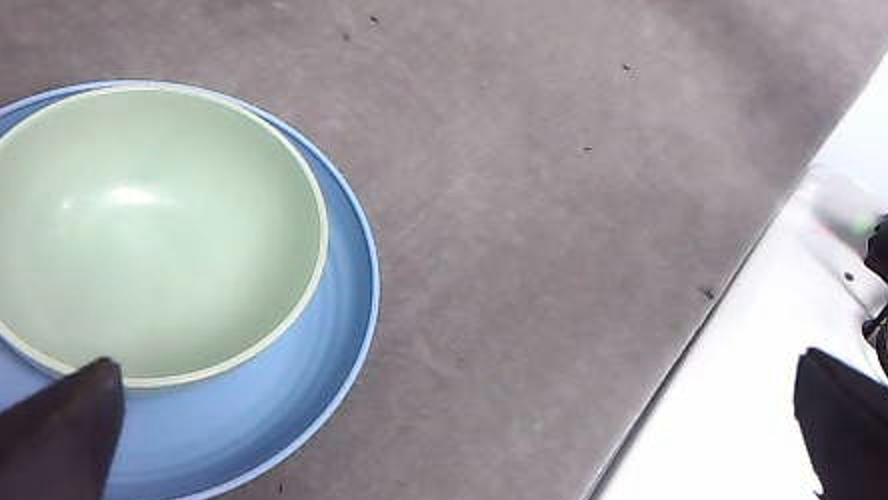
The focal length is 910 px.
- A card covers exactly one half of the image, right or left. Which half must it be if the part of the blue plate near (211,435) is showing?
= right
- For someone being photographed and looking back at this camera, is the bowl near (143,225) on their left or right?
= right
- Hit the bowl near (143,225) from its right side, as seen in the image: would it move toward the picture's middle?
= no
